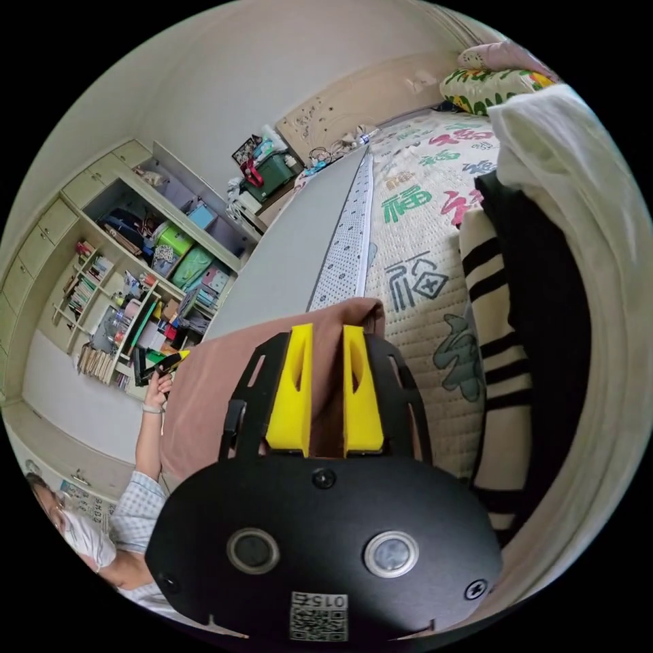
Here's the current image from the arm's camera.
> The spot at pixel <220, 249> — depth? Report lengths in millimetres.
2146 mm, roughly.
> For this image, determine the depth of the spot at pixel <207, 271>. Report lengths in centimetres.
Estimated at 216.7 cm.
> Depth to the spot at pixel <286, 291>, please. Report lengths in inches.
I'd estimate 14.5 in.
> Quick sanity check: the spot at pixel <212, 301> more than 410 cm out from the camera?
no
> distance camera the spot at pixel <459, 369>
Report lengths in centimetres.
The spot at pixel <459, 369> sits about 13.7 cm away.
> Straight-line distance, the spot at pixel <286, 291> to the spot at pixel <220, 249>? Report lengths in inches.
My estimate is 94.8 in.
